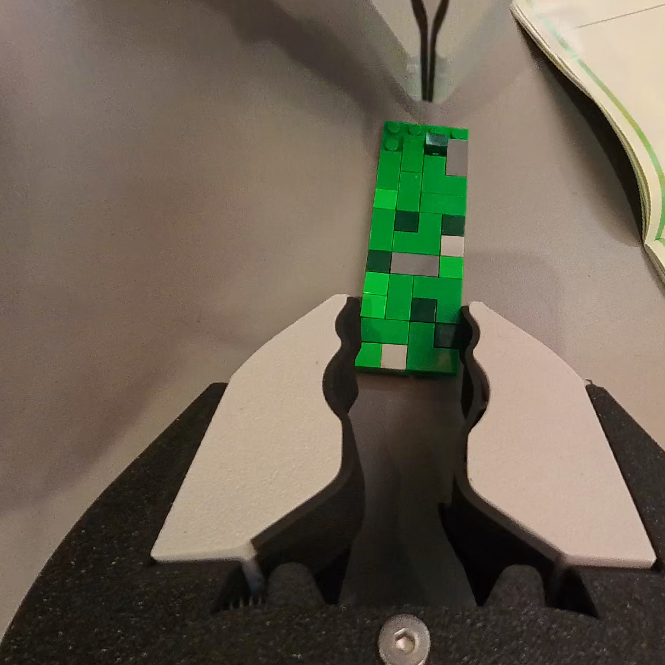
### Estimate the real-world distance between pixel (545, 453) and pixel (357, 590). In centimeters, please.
8 centimeters

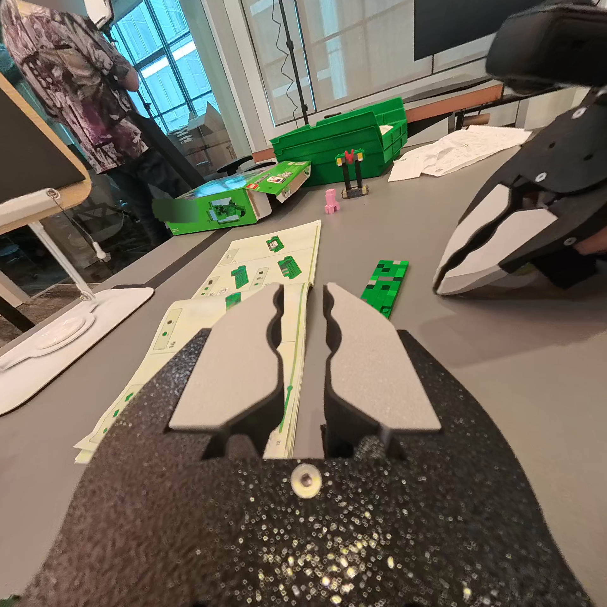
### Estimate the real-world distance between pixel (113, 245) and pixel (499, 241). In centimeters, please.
355 centimeters

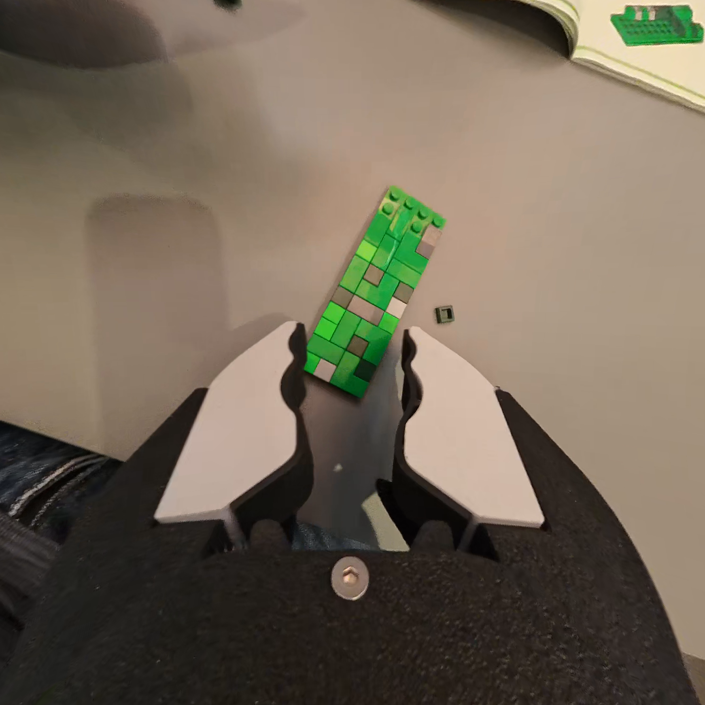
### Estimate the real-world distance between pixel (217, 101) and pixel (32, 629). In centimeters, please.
18 centimeters

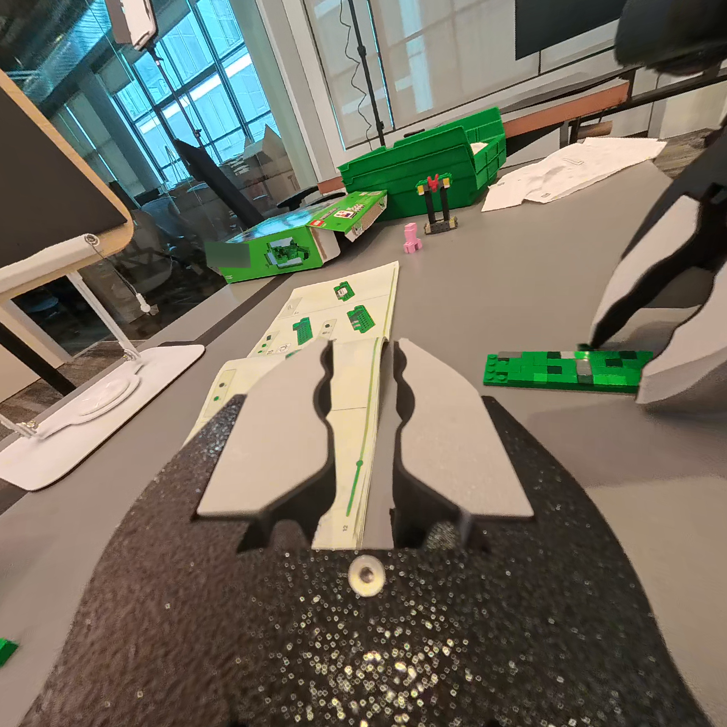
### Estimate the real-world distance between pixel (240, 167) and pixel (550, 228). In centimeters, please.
456 centimeters

